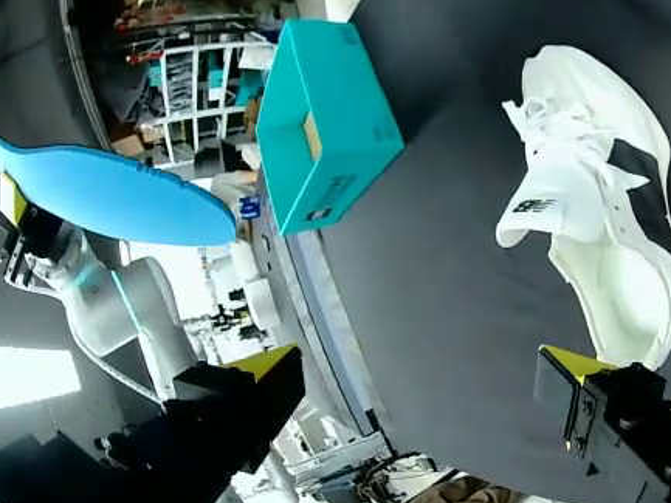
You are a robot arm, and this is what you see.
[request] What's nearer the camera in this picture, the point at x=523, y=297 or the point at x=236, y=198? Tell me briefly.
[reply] The point at x=523, y=297 is closest.
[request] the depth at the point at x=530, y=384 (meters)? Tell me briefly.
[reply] Close to 0.356 m.
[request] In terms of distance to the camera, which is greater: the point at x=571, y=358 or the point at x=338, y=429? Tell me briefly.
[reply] The point at x=338, y=429 sits farther back.
